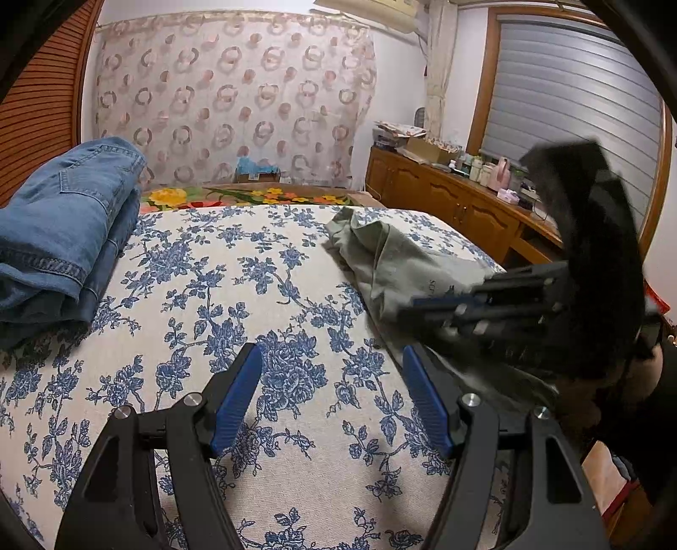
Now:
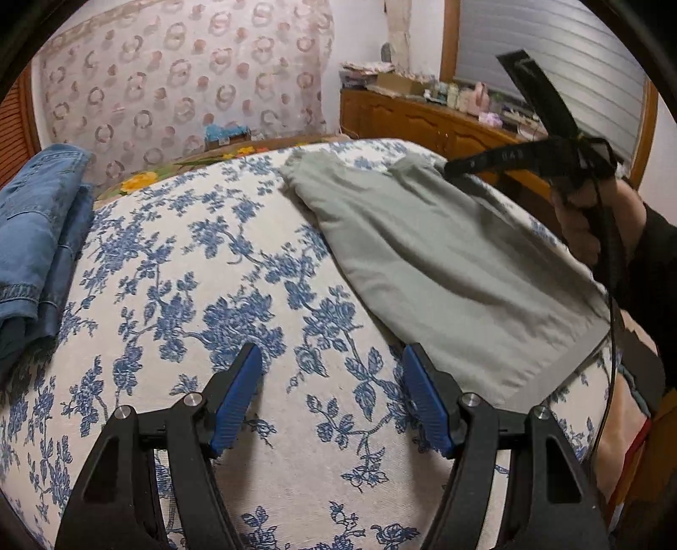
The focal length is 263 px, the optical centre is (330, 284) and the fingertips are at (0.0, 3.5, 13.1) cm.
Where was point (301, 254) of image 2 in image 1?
[341, 307]
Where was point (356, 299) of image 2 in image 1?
[386, 351]
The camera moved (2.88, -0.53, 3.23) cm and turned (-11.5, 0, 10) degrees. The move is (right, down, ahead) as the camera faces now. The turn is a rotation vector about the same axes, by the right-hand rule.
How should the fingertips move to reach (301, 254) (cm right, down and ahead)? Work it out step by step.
In image 1: (341, 307)
Lens distortion: small
With the camera's turn undone = (341, 307) rotated by (11.5, 0, -10) degrees = (340, 252)
Disparity in x = 340 − 301 = 39 px
Pixels from centre = 340 − 330 = 10 px
Depth = (focal length × move right − pixels from centre × move ahead) ÷ disparity = (263 × 2.88 − 10 × 3.23) ÷ 39 = (757.44 − 32.3) ÷ 39 = 725.14 ÷ 39 = 18.6 cm
Right of the camera = (x − centre x) × depth ÷ focal length = (301 − 330) × 18.6 ÷ 263 = -2.1 cm
Down from the camera = (y − centre y) × depth ÷ focal length = (254 − 284) × 18.6 ÷ 263 = -2.1 cm
From the fingertips = (right, down, depth) − fingertips = (-2.1, -2.1, 18.6) − (0.0, 3.5, 13.1) = (-2.1, -5.6, 5.5) cm
If I closed now, would that point be between the fingertips? no
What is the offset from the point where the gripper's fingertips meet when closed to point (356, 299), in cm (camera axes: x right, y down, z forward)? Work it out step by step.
In image 1: (386, 351)
Lens distortion: small
With the camera's turn undone = (386, 351) rotated by (11.5, 0, -10) degrees = (391, 287)
Disparity in x = 391 − 356 = 35 px
Pixels from centre = 391 − 330 = 61 px
Depth = (focal length × move right − pixels from centre × move ahead) ÷ disparity = (263 × 2.88 − 61 × 3.23) ÷ 35 = (757.44 − 197.03) ÷ 35 = 560.41 ÷ 35 = 16.0 cm
Right of the camera = (x − centre x) × depth ÷ focal length = (356 − 330) × 16.0 ÷ 263 = 1.6 cm
Down from the camera = (y − centre y) × depth ÷ focal length = (299 − 284) × 16.0 ÷ 263 = 0.9 cm
From the fingertips = (right, down, depth) − fingertips = (1.6, 0.9, 16.0) − (0.0, 3.5, 13.1) = (1.6, -2.6, 2.9) cm
If I closed now, would that point be between the fingertips? no
